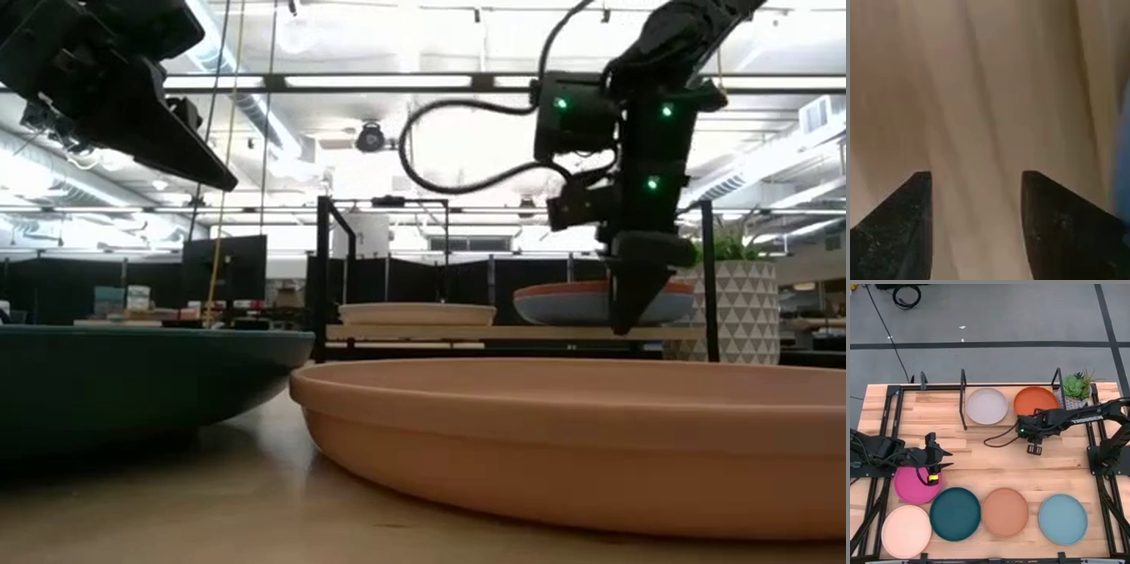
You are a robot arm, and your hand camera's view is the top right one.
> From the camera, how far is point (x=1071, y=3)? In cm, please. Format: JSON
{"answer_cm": 16.0}
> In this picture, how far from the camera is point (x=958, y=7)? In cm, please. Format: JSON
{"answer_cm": 14.5}
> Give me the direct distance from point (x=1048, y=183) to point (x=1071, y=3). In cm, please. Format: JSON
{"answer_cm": 8.6}
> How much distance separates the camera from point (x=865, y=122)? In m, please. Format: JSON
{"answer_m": 0.141}
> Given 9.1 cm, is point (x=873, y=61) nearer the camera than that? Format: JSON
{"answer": false}
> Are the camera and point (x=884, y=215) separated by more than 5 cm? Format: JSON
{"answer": true}
